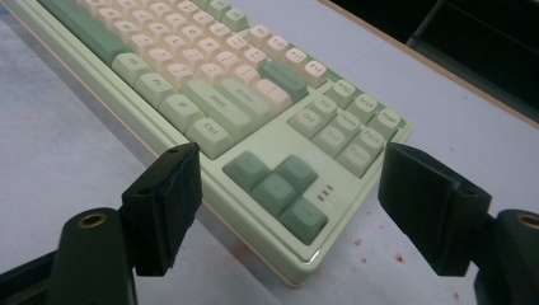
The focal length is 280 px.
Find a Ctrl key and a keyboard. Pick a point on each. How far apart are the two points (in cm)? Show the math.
Ctrl key: at (206, 132), depth ≈ 14.9 cm
Keyboard: at (205, 80), depth ≈ 18.0 cm
Offset in the image plane ≈ 3.7 cm
Depth offset = 18.0 − 14.9 = 3.1 cm
Total distance = √(offset in the image plane² + depth offset²) = √(3.7² + 3.1²) = 4.8 cm
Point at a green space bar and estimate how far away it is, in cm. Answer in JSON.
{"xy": [71, 15], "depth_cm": 18.3}
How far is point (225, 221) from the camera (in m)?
0.142
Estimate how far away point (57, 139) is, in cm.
15.2
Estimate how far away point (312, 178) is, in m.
0.152
